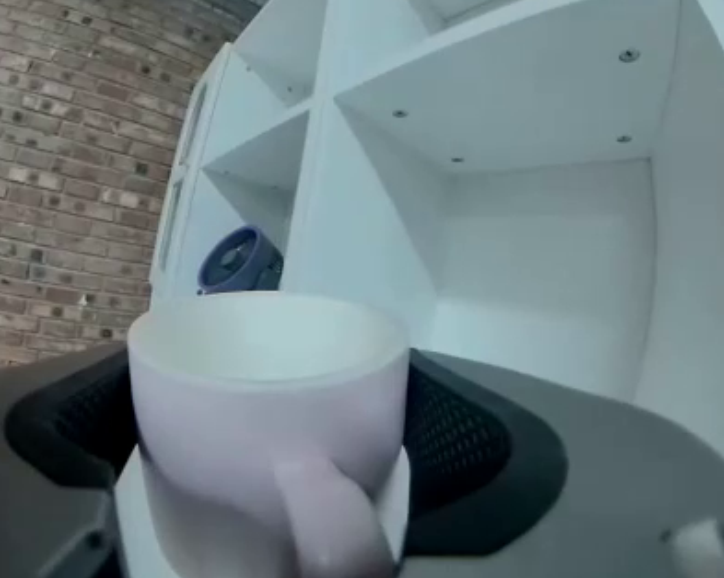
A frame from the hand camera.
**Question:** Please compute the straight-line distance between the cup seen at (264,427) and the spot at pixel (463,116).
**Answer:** 10.9 inches.

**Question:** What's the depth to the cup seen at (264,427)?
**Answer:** 1.9 inches.

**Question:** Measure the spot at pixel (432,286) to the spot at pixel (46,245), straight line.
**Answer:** 40.7 inches.

